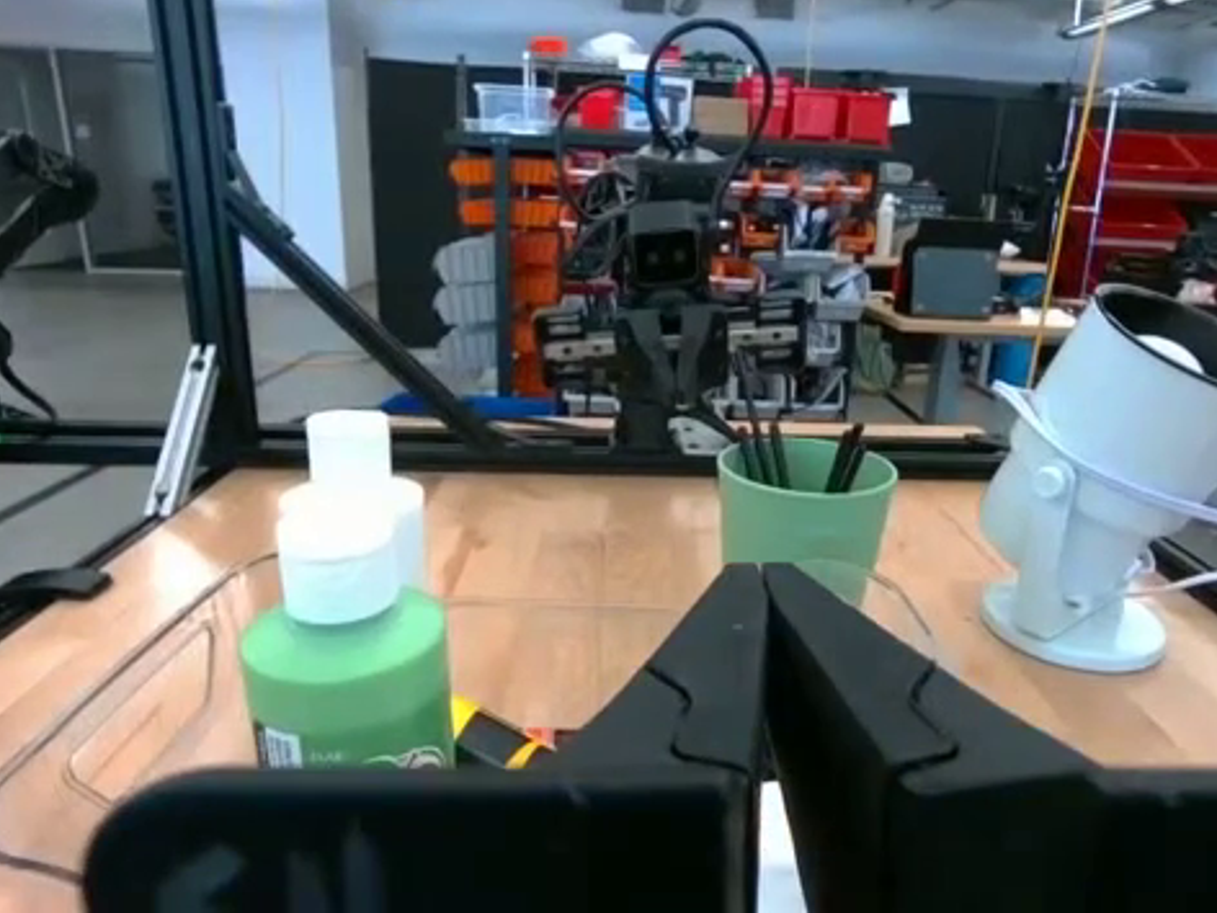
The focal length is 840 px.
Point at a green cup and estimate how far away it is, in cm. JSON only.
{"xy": [792, 524], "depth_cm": 37.3}
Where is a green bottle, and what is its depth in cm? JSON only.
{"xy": [346, 646], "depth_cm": 20.1}
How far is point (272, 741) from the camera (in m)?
0.200
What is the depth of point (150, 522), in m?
0.601
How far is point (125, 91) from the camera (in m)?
4.212
